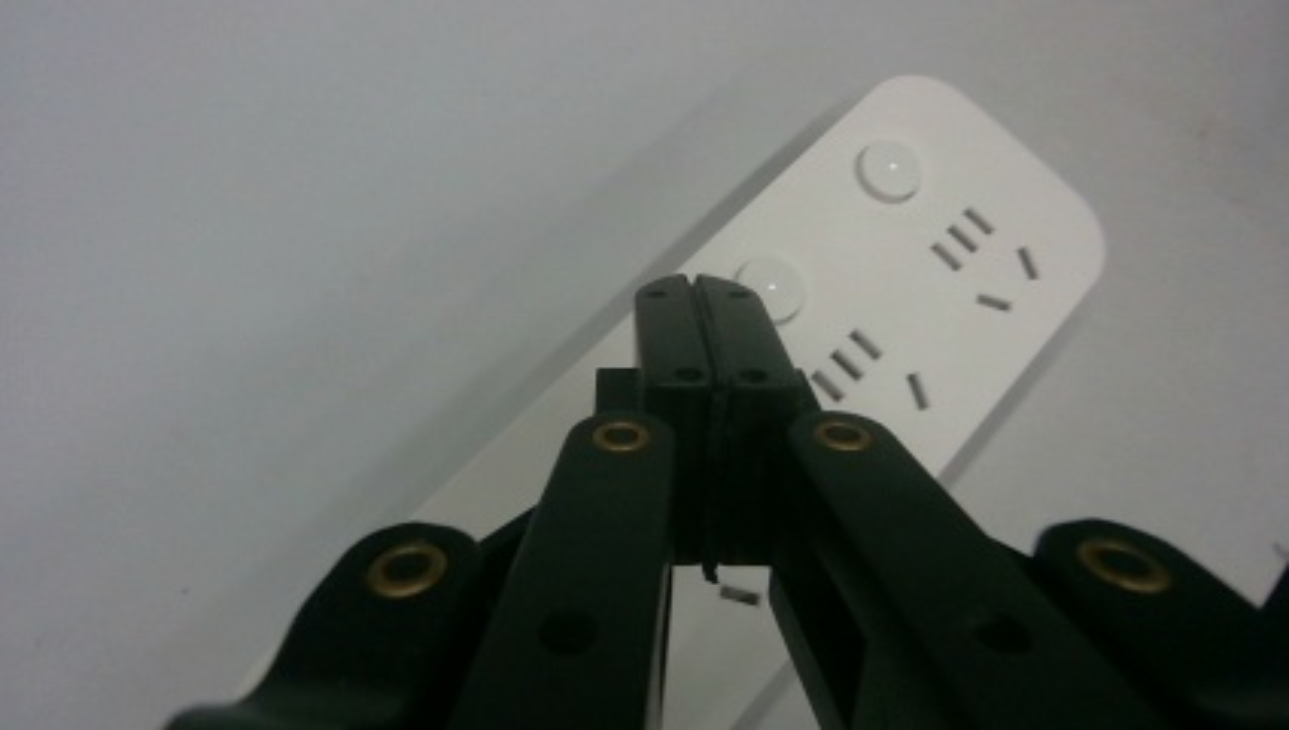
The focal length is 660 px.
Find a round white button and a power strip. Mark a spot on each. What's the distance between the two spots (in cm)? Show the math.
Round white button: pixel (767, 275), depth: about 14.2 cm
Power strip: pixel (916, 250), depth: about 14.9 cm
Difference across the image: about 3.6 cm
Depth difference = 14.9 - 14.2 = 0.7 cm
Distance = sqrt(difference across the image^2 + depth difference^2) = sqrt(3.6^2 + 0.7^2) = 3.7 cm
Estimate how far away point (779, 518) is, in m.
0.080
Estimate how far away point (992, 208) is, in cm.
15.4
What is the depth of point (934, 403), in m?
0.140
